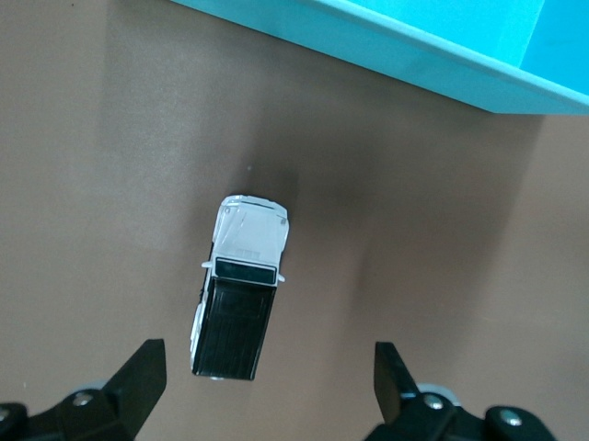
From the end effector fingertips to the turquoise bin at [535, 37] it is 301 millimetres.
